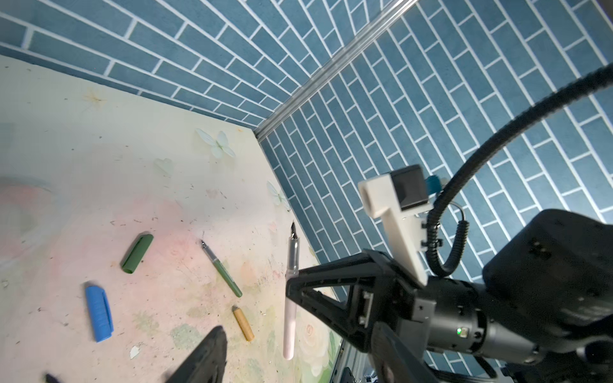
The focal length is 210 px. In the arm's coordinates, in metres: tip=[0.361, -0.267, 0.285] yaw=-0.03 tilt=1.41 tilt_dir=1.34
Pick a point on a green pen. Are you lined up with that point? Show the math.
Green pen: pixel (209, 253)
Spot straight below the gripper: below the image
Offset right in the image: about 0.069 m
Offset up in the image: about 0.214 m
Image right, in the arm's axes = (cos(yaw), sin(yaw)) = (cos(-0.03), sin(-0.03)) = (1.000, -0.030)
Image up, in the arm's axes = (-sin(yaw), cos(yaw)) = (0.030, 1.000)
Move = offset right * image right + offset up * image up = 0.069 * (1.000, -0.030) + 0.214 * (0.030, 1.000) = (0.075, 0.212) m
Target = tip + move = (0.361, -0.267) + (0.075, 0.212) = (0.436, -0.055) m
Length of the move = sqrt(0.075^2 + 0.212^2) = 0.225 m
Lined up (within 0.02 m)? 0.225 >= 0.02, so no
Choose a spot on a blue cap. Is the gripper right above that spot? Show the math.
Blue cap: pixel (99, 307)
Spot straight below the gripper: below the image
Offset right in the image: about -0.034 m
Offset up in the image: about 0.081 m
Image right, in the arm's axes = (cos(yaw), sin(yaw)) = (cos(-0.03), sin(-0.03)) = (1.000, -0.030)
Image up, in the arm's axes = (-sin(yaw), cos(yaw)) = (0.030, 1.000)
Move = offset right * image right + offset up * image up = -0.034 * (1.000, -0.030) + 0.081 * (0.030, 1.000) = (-0.032, 0.082) m
Target = tip + move = (0.361, -0.267) + (-0.032, 0.082) = (0.329, -0.185) m
Length of the move = sqrt((-0.032)^2 + 0.082^2) = 0.088 m
Lined up (within 0.02 m)? 0.088 >= 0.02, so no
